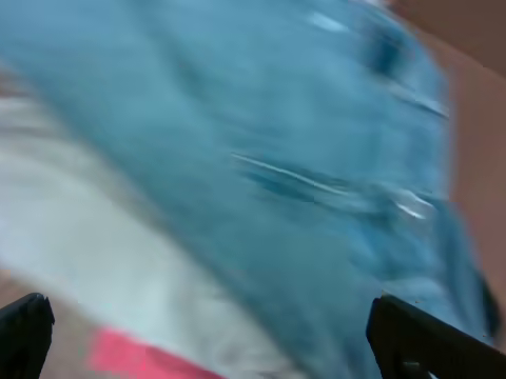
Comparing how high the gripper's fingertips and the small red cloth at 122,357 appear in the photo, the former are higher.
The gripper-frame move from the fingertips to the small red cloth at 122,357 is 0.070 m to the left, 0.165 m down and 0.119 m forward.
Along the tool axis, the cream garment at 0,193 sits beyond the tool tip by 0.201 m.
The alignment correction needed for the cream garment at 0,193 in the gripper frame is 0.188 m to the left and 0.059 m down.
